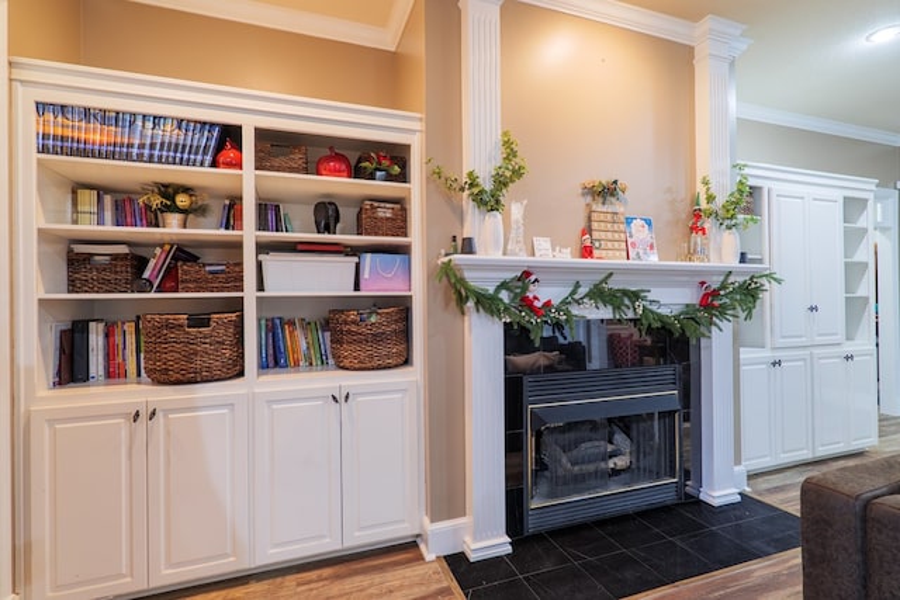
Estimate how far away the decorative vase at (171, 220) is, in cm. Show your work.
Opposite edges: (159, 219), (187, 221)
Actual size ≈ 13.0 cm
Size in pixels = √((187 - 159)² + (221 - 219)²) = 28 px
Focal length ≈ 410 px
Depth = focal length · actual size / size in pixels = 410 · 13.0 / 28 = 190.4 cm
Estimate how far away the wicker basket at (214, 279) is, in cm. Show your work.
Opposite edges: (177, 277), (243, 277)
Actual size ≈ 30.1 cm
Size in pixels = 243 - 177 = 66 px
Depth = focal length · actual size / size in pixels = 410 · 30.1 / 66 = 187.0 cm
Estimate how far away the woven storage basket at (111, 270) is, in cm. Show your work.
Opposite edges: (66, 270), (142, 271)
Actual size ≈ 33.4 cm
Size in pixels = √((142 - 66)² + (271 - 270)²) = 76 px
Depth = focal length · actual size / size in pixels = 410 · 33.4 / 76 = 180.2 cm
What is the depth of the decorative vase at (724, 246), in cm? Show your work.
Opposite edges: (715, 224), (715, 263)
Actual size ≈ 23.3 cm
Size in pixels = 263 - 224 = 39 px
Depth = focal length · actual size / size in pixels = 410 · 23.3 / 39 = 244.9 cm
